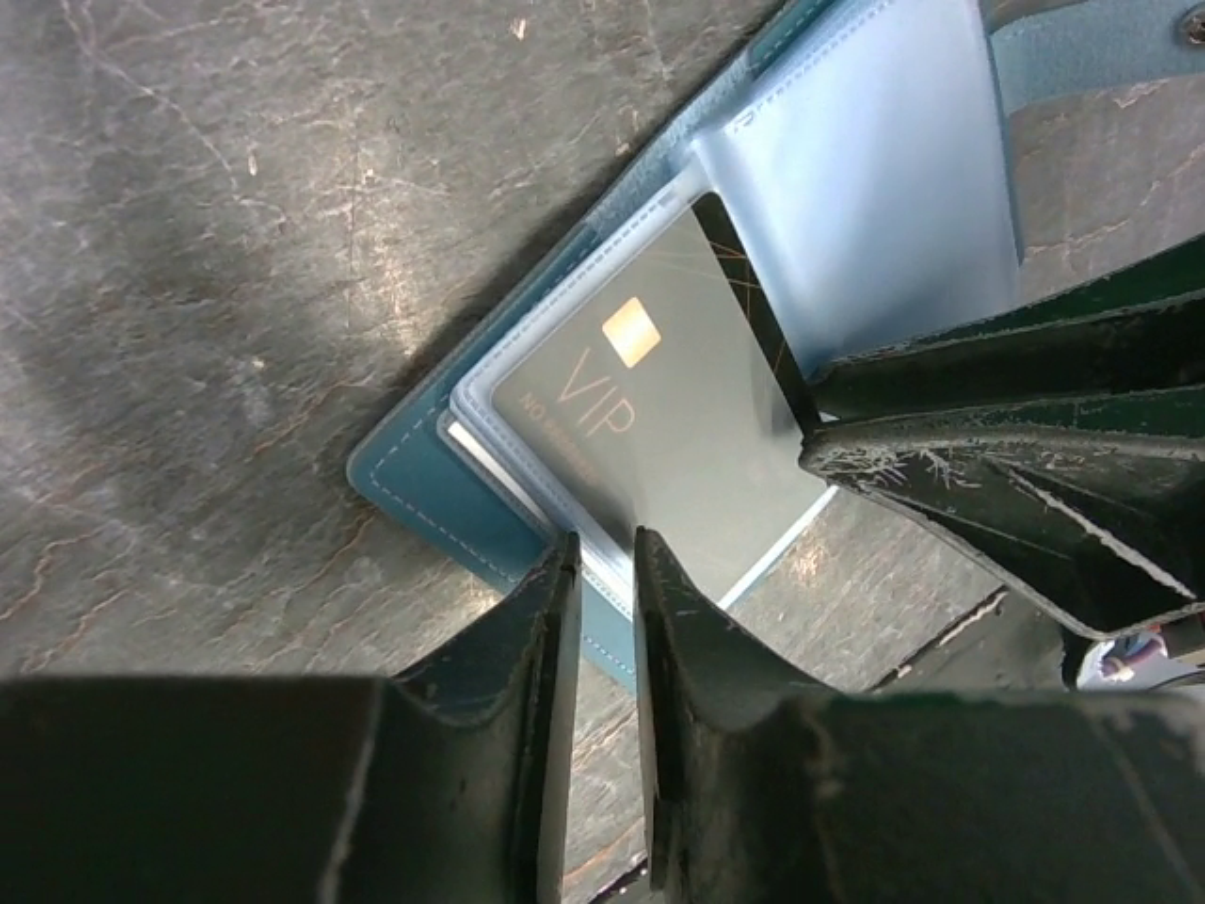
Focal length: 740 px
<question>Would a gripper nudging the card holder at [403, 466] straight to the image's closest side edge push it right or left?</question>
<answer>left</answer>
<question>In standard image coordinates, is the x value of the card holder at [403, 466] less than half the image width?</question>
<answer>yes</answer>
